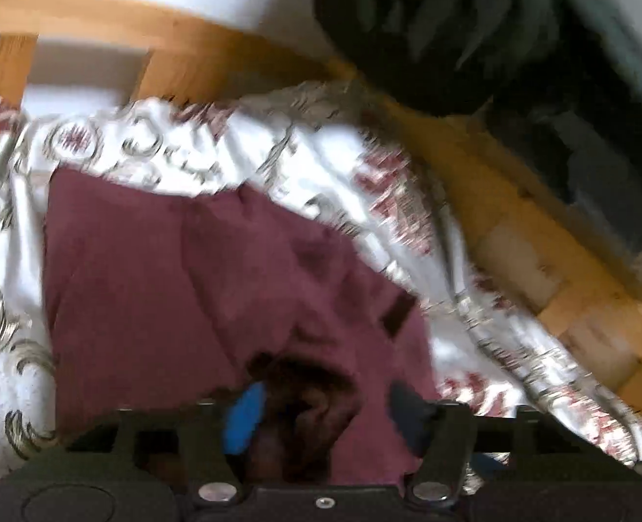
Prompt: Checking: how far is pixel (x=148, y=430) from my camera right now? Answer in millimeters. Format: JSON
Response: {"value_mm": 77}

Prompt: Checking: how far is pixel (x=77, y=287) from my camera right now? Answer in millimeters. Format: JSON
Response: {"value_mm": 178}

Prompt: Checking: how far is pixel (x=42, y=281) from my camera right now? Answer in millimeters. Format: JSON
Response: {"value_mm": 173}

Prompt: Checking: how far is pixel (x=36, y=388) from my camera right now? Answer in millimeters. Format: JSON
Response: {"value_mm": 143}

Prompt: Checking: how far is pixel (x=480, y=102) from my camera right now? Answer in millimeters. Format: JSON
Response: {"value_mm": 368}

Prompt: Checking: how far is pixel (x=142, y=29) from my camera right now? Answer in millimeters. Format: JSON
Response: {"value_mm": 317}

